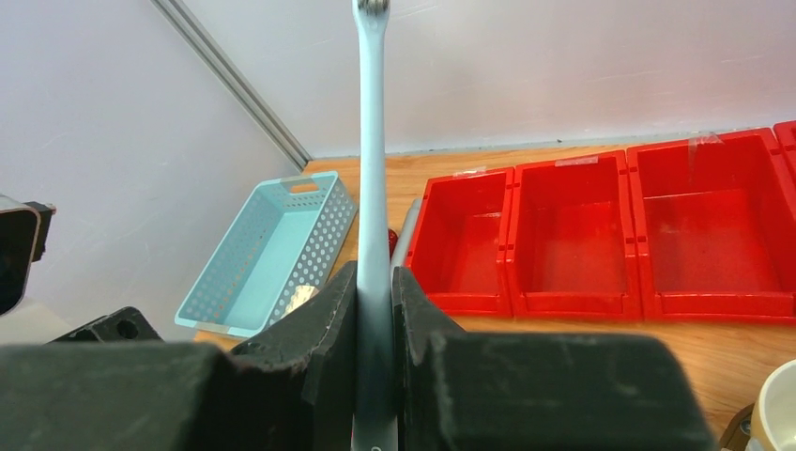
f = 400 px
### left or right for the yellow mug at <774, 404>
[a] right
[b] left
a

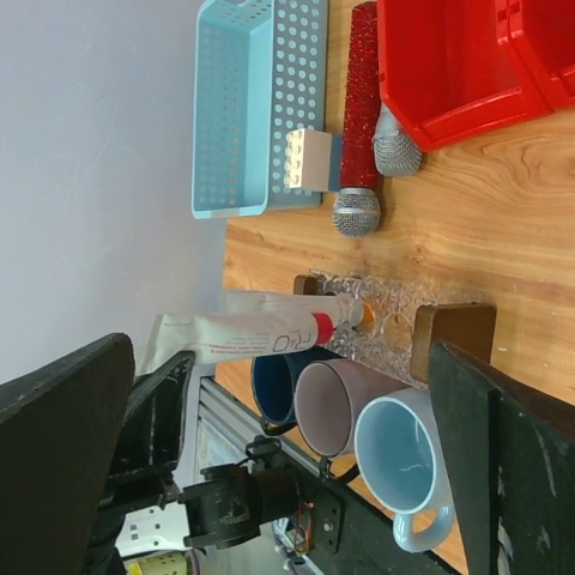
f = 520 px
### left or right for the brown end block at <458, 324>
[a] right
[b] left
a

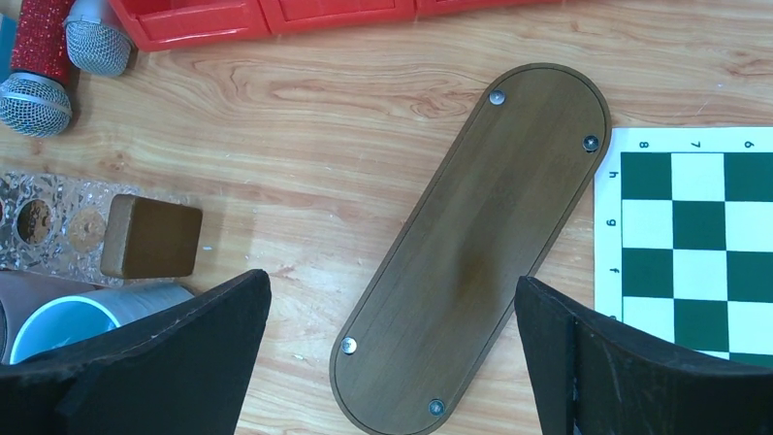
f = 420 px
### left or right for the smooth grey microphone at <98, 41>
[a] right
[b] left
b

